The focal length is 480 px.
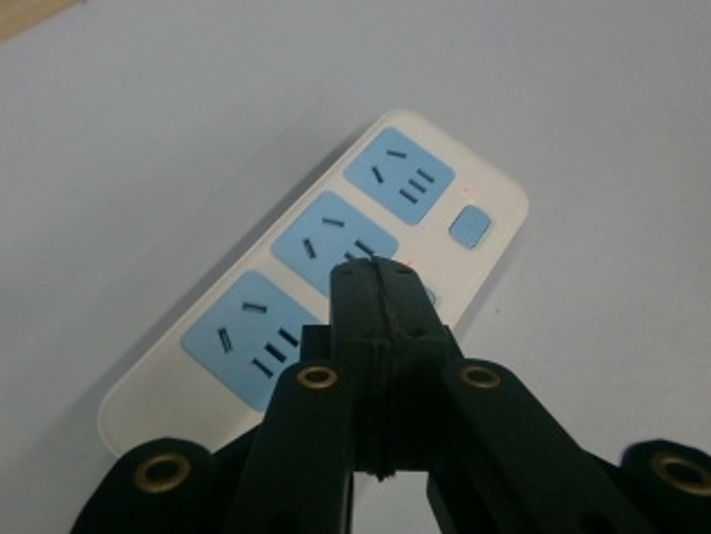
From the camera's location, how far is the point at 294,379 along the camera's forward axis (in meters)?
0.071

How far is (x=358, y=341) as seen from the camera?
0.079 m

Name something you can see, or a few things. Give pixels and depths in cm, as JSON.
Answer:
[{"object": "small blue square switch button", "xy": [467, 228], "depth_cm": 18.6}]

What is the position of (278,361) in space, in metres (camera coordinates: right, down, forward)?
(-0.024, 0.029, 0.148)

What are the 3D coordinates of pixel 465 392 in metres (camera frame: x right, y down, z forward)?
(0.015, 0.018, 0.070)

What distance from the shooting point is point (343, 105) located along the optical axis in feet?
0.773

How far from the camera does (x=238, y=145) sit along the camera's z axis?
0.213 meters

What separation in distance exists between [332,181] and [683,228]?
7.39 inches

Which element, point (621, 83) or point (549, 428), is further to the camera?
point (621, 83)

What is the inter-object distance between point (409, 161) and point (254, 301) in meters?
0.084

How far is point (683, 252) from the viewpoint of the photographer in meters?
0.244

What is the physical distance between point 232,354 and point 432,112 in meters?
0.164

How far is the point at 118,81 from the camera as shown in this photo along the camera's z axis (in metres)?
0.213

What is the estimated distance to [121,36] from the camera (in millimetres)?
224

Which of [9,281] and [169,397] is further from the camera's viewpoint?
[9,281]

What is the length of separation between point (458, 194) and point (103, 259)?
139mm

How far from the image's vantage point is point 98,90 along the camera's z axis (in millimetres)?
209

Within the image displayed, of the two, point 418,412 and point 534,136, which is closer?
point 418,412
